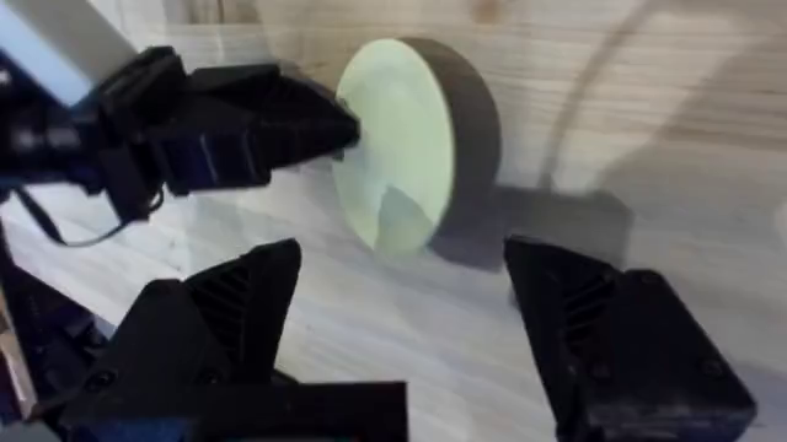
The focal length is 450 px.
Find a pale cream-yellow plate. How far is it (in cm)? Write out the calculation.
Position in the image: (395, 172)
Edge pixels: (394, 39), (394, 253)
Apparent size = 253 - 39 = 214 px
Physical size ≈ 11.1 cm
Depth = focal length · physical size / apparent size = 450 · 11.1 / 214 = 23.3 cm
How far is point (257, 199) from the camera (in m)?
0.35
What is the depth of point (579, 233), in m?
0.23
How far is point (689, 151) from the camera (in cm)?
19.0
